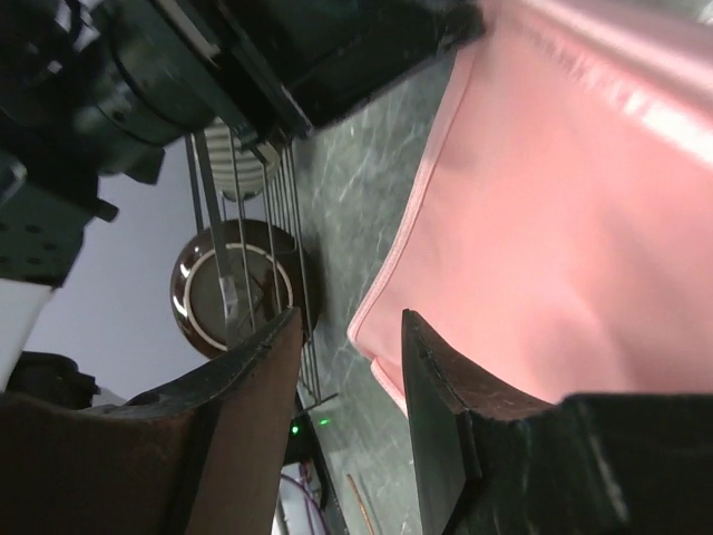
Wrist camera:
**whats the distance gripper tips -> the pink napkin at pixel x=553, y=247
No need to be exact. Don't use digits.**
Eight centimetres.

